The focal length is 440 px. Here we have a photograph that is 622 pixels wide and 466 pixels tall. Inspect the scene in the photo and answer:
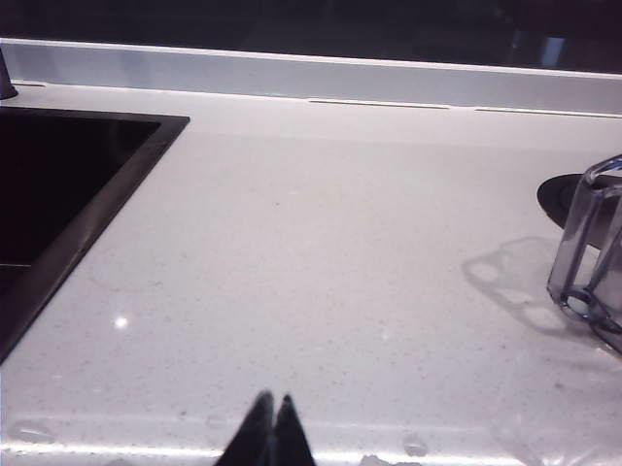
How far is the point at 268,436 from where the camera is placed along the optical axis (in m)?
0.183

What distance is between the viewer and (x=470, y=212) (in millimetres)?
360

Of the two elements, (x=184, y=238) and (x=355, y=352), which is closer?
(x=355, y=352)

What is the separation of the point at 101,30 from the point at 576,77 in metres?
0.642

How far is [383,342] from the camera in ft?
0.760

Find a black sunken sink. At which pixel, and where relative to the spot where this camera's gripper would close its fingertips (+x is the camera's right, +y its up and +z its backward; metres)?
(58, 194), offset (-0.198, 0.069, -0.258)

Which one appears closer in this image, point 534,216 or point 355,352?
point 355,352

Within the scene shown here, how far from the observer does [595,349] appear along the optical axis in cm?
23.6

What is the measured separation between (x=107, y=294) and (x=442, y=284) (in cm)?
19.9

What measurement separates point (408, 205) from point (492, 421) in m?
0.200

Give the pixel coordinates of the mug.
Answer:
[593,263]

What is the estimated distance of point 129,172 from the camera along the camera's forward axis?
1.274ft

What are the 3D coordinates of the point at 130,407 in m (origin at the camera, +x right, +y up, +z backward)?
(-0.082, -0.075, -0.192)

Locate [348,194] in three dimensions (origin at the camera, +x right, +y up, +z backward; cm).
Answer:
(2.5, 3.4, -37.6)

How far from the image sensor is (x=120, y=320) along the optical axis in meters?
0.235

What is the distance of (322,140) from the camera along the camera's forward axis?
0.481 meters

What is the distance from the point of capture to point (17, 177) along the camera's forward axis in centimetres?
37.7

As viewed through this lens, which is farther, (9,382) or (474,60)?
(474,60)

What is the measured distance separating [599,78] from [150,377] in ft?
2.170
